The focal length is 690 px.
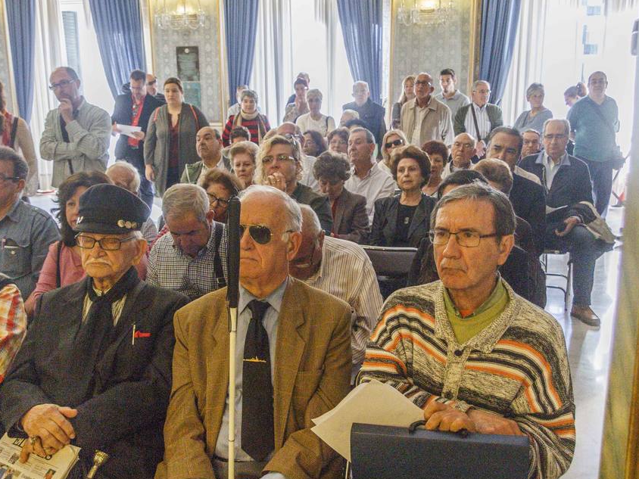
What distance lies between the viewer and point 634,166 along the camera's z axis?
0.75 meters

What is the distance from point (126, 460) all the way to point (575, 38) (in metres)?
9.45

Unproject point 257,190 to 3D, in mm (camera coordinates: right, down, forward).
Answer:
(-180, -142, 2007)

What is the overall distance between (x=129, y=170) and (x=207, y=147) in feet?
4.31

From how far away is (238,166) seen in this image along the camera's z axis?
449 centimetres

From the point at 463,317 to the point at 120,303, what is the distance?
99cm

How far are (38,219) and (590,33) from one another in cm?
864

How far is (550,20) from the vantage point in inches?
383

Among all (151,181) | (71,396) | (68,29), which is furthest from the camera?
(68,29)

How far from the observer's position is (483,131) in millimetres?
8081

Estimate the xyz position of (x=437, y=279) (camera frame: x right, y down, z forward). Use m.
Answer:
(0.48, 0.16, 2.83)

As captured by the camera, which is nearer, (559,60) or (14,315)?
(14,315)

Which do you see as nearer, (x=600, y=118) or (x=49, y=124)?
(x=49, y=124)

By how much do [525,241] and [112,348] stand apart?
2.18 m

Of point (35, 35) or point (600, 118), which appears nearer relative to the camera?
point (600, 118)

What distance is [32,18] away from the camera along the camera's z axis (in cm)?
1121

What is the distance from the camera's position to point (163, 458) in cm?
196

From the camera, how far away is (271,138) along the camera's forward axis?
13.0ft

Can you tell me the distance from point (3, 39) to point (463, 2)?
7338 millimetres

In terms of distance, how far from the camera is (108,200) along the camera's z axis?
2038mm

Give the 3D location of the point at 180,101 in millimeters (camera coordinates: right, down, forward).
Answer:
(-1252, -1235, 6242)

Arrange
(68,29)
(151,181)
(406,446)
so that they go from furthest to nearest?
(68,29), (151,181), (406,446)

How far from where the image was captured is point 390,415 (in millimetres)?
1516
